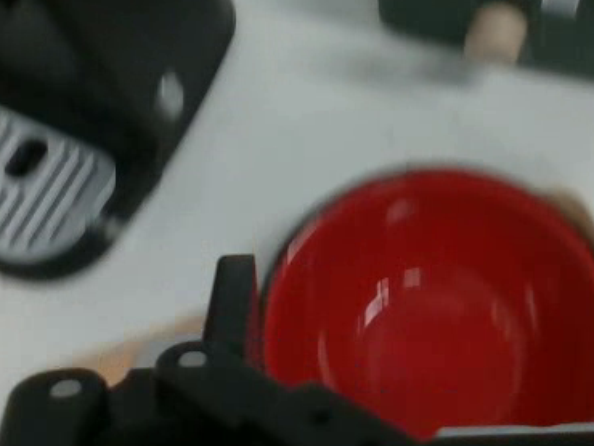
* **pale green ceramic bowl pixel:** not in this picture
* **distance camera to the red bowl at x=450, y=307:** 46 centimeters
